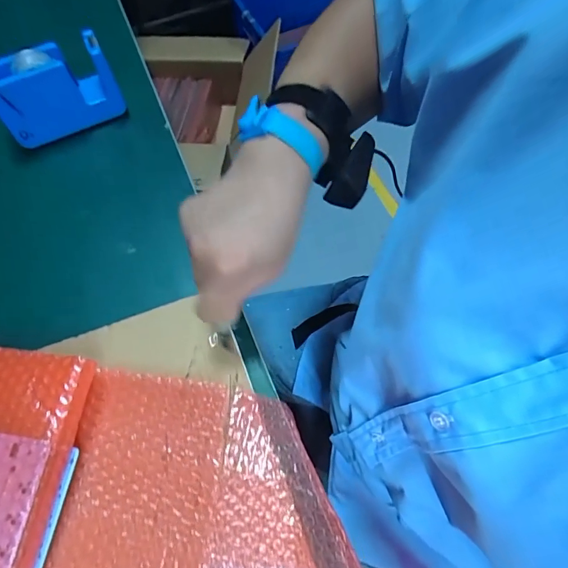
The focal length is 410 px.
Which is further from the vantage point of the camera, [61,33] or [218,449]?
[61,33]

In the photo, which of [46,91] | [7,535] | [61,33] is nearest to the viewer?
[7,535]

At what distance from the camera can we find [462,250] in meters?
0.227

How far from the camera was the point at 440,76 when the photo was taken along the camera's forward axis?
0.824 feet

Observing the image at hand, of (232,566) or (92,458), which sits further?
(92,458)

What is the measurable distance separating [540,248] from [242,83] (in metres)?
1.327

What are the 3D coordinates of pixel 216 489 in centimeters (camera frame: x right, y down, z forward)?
(-5.0, 15.1, 29.6)

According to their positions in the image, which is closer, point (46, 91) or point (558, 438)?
point (558, 438)

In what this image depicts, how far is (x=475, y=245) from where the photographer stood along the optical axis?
22.3 centimetres

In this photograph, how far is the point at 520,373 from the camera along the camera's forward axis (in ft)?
0.678

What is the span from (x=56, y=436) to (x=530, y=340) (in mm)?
311

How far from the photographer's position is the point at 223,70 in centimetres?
132.2

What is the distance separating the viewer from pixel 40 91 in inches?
16.98

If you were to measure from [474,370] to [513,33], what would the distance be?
0.170 metres

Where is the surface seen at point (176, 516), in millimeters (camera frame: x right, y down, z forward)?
(-78, 168, 290)

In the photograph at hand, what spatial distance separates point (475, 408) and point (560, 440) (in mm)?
38

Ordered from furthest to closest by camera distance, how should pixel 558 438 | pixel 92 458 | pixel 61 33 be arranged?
pixel 61 33
pixel 92 458
pixel 558 438

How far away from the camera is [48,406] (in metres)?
0.298

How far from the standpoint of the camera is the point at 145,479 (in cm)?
30.5

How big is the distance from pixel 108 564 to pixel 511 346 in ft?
0.979

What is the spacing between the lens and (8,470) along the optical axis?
0.280m

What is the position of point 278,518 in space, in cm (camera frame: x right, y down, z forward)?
(-0.4, 16.8, 28.9)

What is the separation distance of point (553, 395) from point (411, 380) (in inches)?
2.95
